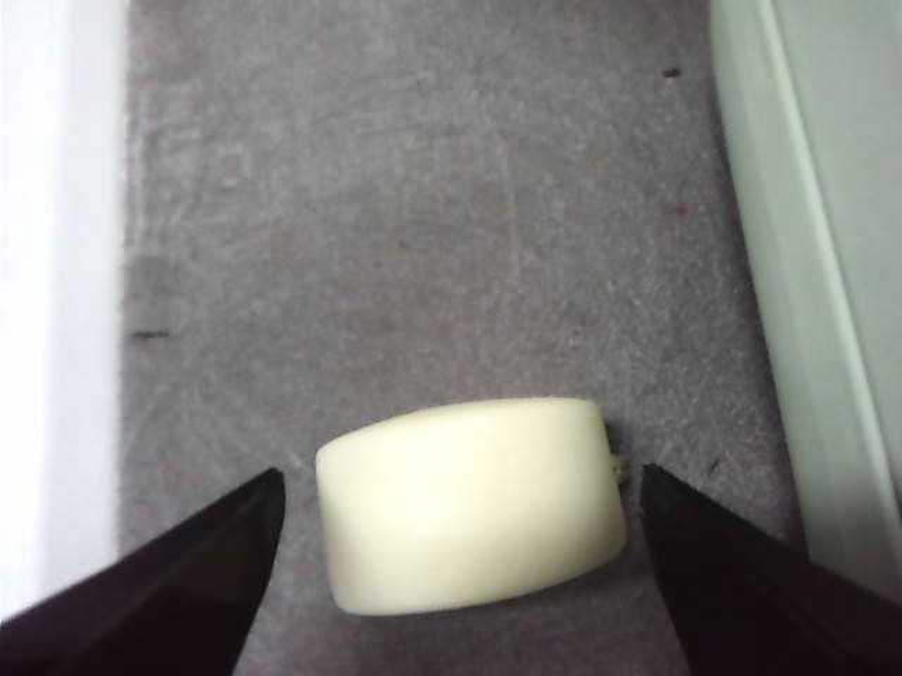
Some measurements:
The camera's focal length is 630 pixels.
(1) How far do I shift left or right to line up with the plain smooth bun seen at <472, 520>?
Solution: 1 mm right, approximately.
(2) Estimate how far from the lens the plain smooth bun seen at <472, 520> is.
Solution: Approximately 115 mm.
